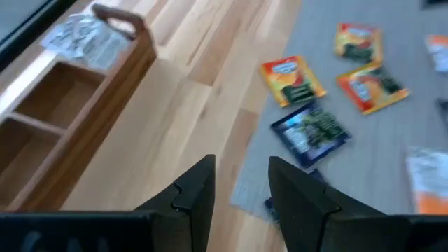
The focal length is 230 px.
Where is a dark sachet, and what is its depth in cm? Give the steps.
Location: (310, 131)
Edges: (293, 112), (328, 153)
Size in the image = √((328 - 293)² + (153 - 112)²) = 54 px
Actual size ≈ 6.5 cm
Depth = focal length × actual size / size in the image = 230 × 6.5 / 54 = 27.7 cm
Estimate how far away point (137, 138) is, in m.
0.266
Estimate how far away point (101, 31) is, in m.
0.255
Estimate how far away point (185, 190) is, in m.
0.070
